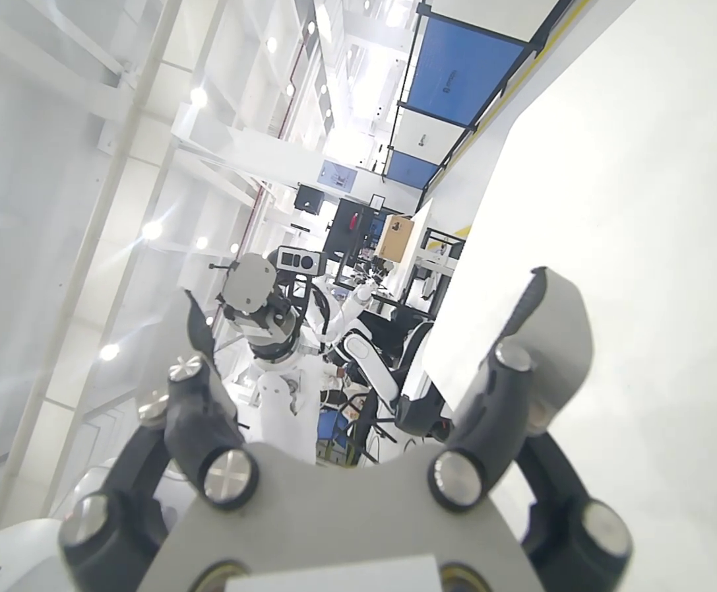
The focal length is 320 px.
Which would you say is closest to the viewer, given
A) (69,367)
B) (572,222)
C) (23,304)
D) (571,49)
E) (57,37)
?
(572,222)

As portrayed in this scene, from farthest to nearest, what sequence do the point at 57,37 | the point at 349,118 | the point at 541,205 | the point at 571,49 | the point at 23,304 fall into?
the point at 349,118, the point at 23,304, the point at 57,37, the point at 571,49, the point at 541,205

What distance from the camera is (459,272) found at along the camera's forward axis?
64.2cm

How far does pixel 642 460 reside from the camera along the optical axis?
193 millimetres

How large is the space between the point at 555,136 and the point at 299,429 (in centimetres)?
59.0

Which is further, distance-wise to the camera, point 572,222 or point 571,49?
point 571,49

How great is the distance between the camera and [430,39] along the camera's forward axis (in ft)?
8.621

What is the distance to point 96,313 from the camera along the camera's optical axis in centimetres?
396.1

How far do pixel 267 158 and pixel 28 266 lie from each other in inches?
138.84

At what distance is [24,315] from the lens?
3367mm

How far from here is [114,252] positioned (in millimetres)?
3934

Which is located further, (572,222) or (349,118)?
(349,118)

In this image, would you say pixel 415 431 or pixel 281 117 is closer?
pixel 415 431

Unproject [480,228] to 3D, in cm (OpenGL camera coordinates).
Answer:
(25.4, 14.3, -60.3)

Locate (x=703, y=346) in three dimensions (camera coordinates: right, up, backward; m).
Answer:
(0.203, -0.029, -0.180)

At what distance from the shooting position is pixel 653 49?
0.940ft

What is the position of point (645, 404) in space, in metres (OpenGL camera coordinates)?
(0.188, -0.069, -0.202)

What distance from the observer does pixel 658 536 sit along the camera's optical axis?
17.4 cm

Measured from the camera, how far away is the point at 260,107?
5540 mm

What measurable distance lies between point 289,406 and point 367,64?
6.603m

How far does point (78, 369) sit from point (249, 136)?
170.68 inches

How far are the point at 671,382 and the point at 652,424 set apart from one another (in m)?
0.029

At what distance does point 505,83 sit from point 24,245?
543.2cm
